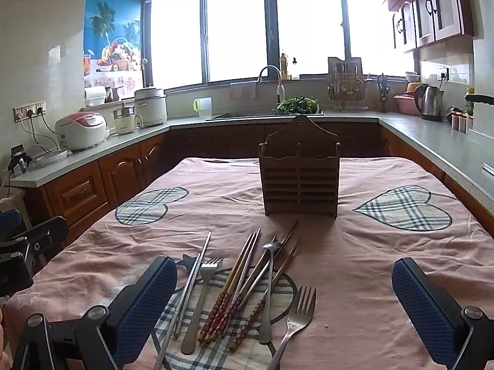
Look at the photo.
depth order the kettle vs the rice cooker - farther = the kettle
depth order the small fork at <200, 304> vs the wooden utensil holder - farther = the wooden utensil holder
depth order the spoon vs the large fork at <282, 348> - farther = the spoon
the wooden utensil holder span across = 14.5 centimetres
